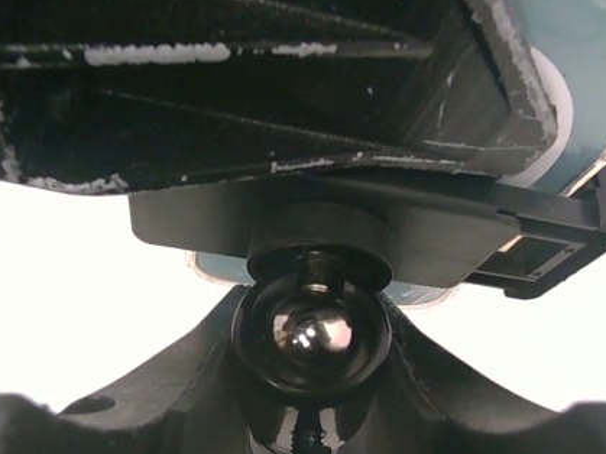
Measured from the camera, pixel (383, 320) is 10.2 centimetres away.
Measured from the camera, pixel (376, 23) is 6.5 centimetres away.
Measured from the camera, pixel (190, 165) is 7.5 centimetres away.
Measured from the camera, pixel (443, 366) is 8.8 centimetres away.
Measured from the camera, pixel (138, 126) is 7.4 centimetres away.
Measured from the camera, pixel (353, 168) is 9.5 centimetres away.
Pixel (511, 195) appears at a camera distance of 10.1 centimetres.
